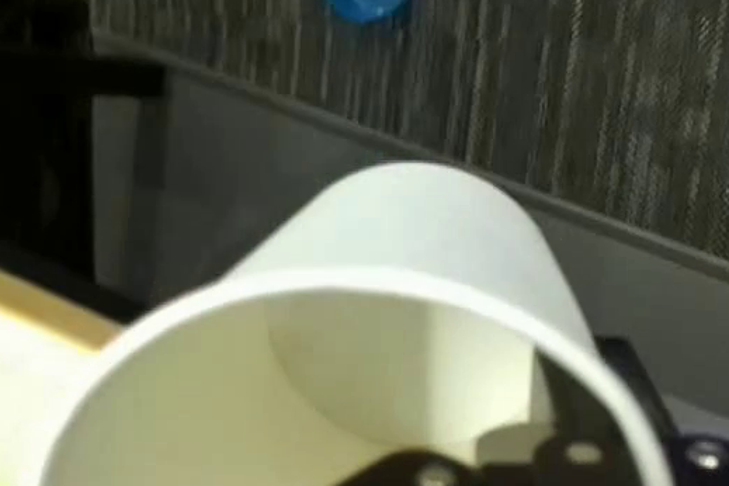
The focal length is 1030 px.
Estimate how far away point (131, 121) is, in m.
1.56
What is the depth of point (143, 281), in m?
1.58
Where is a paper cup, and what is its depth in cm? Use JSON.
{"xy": [350, 354], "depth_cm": 21.6}
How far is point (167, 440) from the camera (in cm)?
16.9
